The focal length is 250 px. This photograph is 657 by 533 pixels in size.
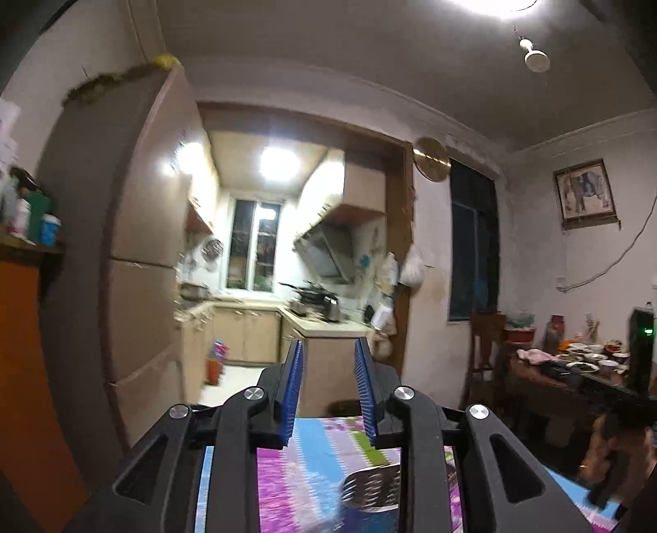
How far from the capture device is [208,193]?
8.043ft

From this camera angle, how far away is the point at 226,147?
6.946 ft

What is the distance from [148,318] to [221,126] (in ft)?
4.382

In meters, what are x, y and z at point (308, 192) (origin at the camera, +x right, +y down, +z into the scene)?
(-0.229, -1.022, 2.830)

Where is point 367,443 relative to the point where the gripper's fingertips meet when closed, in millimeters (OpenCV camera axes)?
(92, 345, 360)

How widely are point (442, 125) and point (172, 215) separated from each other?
2.018 m

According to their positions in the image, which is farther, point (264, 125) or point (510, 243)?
point (510, 243)

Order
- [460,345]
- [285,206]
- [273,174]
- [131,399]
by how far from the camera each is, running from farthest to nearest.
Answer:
1. [285,206]
2. [273,174]
3. [460,345]
4. [131,399]

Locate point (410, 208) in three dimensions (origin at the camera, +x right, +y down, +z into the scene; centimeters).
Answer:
(54.2, -46.4, 154.5)

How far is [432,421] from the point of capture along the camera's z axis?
0.062 meters

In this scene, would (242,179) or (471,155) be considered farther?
(242,179)

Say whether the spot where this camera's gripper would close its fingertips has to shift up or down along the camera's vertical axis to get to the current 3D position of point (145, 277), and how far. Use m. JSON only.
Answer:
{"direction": "up", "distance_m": 0.041}

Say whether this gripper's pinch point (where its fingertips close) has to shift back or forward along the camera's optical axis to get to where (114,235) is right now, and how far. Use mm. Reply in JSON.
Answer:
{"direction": "forward", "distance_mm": 360}

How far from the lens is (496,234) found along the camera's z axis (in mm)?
2030

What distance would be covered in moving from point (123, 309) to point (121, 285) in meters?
0.072

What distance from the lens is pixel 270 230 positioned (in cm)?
355.7

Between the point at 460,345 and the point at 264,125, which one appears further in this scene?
the point at 460,345

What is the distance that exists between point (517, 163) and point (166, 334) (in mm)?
3140

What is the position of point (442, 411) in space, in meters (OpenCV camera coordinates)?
(0.037, 0.043, 0.068)

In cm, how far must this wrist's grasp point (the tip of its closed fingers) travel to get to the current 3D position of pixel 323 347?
157.9

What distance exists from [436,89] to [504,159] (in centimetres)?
117.5

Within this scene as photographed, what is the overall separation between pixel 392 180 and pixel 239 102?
1.194 metres

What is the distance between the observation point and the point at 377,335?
1.576m

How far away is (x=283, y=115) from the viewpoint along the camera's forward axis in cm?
129.8

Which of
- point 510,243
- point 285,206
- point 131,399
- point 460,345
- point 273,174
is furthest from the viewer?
point 285,206

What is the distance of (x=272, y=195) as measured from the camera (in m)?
3.465

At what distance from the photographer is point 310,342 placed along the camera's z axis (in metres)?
1.625
